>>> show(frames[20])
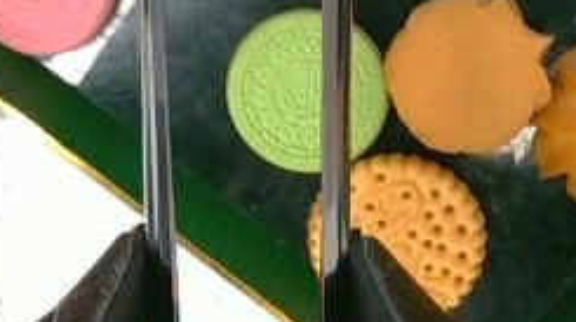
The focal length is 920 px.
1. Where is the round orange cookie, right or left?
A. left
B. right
B
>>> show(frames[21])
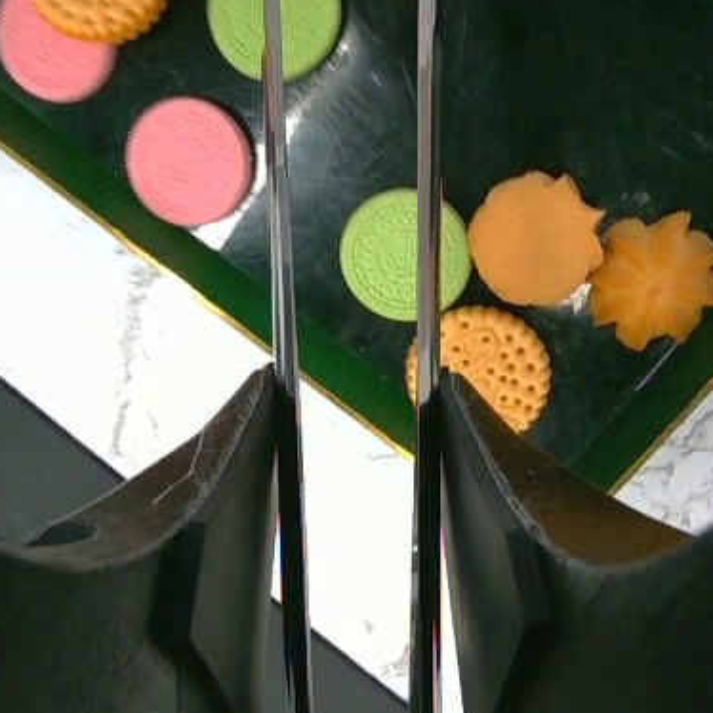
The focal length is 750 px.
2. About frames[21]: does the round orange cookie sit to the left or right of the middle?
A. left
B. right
B
